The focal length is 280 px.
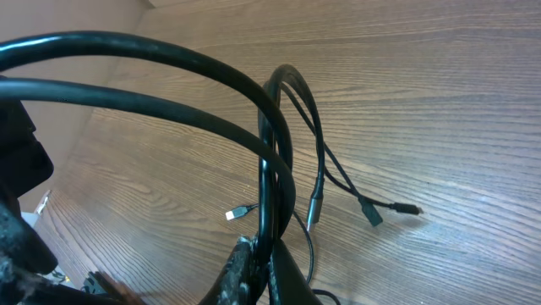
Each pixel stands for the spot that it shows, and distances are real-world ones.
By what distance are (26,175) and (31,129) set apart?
0.074ft

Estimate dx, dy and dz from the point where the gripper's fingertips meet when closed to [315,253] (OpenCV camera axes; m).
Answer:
(0.066, 0.106, 0.281)

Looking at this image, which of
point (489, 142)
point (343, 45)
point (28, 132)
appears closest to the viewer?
point (28, 132)

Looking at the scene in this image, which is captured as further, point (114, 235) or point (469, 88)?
point (114, 235)

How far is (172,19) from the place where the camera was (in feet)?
2.76

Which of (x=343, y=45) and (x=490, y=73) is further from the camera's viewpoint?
(x=343, y=45)

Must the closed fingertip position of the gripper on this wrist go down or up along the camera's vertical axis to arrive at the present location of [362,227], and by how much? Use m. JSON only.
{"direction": "down", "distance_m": 0.065}

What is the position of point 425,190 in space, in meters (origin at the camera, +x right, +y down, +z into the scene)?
(0.194, 0.048, 0.336)

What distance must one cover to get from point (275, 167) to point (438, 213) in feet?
1.02

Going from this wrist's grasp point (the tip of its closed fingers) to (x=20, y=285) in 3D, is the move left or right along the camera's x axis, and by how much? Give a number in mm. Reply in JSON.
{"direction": "left", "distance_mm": 53}

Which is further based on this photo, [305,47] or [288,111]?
[305,47]

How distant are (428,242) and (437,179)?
3.03 inches

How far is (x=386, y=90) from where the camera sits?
407 mm

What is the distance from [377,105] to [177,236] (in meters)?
0.42

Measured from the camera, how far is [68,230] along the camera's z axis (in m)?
0.71

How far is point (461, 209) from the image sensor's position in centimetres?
31.1

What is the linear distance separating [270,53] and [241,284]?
54.6 centimetres

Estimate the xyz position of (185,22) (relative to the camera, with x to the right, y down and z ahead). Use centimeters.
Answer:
(-23.9, -37.1, 78.9)

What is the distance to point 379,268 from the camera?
0.33m

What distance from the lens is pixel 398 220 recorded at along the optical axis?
0.34m

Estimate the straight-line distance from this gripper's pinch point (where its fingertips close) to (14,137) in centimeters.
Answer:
12.1

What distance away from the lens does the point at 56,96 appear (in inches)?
2.53

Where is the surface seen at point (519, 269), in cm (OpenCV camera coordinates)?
(25.0, 11.8, 27.1)

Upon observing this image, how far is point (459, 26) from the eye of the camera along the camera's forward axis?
38.5 centimetres

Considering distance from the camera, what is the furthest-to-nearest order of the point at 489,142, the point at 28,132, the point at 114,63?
the point at 114,63
the point at 489,142
the point at 28,132

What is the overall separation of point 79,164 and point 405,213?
0.86 metres

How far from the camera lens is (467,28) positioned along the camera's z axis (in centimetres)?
37.9
